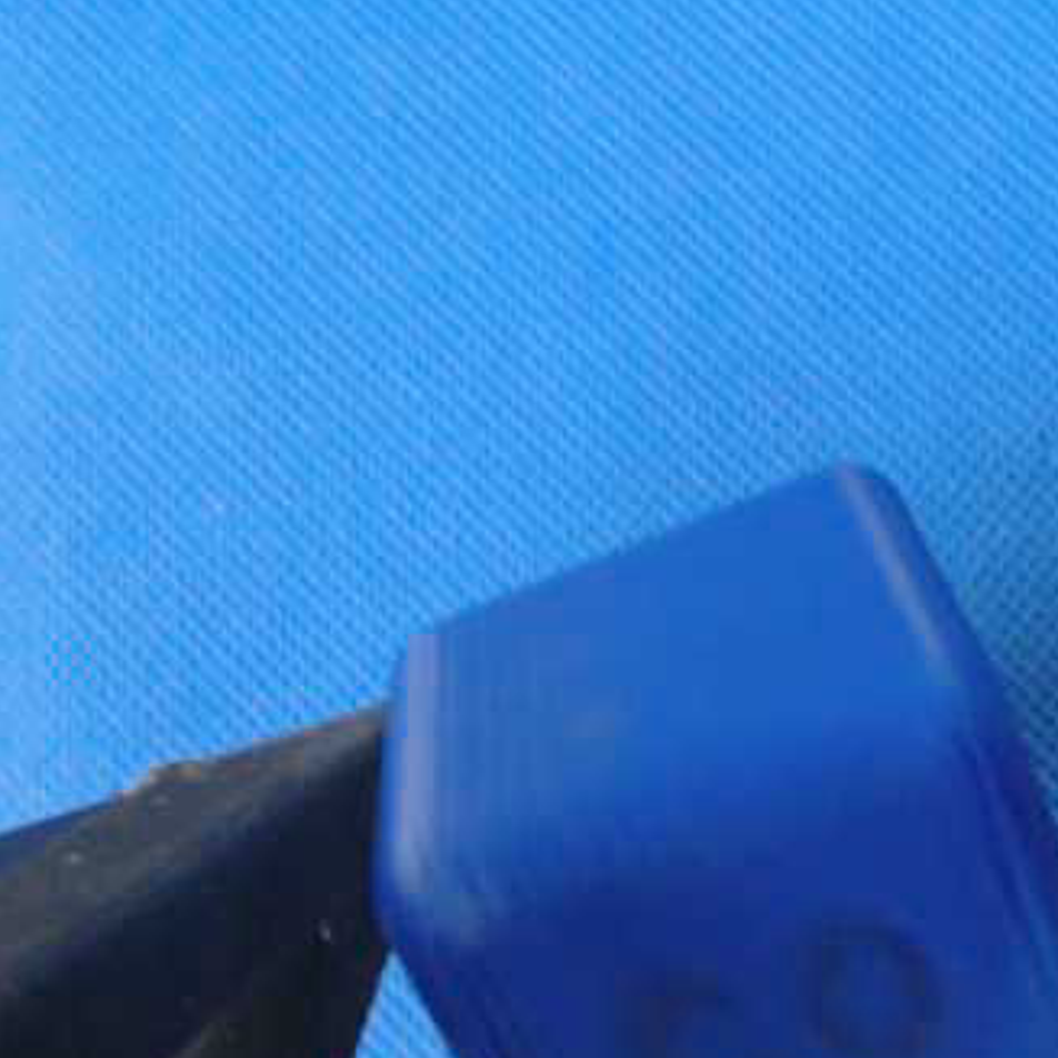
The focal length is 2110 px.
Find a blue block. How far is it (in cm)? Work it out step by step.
Location: (732, 910)
Edges: (424, 1002), (1028, 770)
Span in pixels = √((1028 − 424)² + (1002 − 770)²) = 647 px
Actual span ≈ 3.8 cm
Depth = focal length × actual span / span in pixels = 2110 × 3.8 / 647 = 12.4 cm
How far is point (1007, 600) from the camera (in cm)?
18.2
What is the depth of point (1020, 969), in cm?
12.7
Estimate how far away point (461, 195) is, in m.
0.192
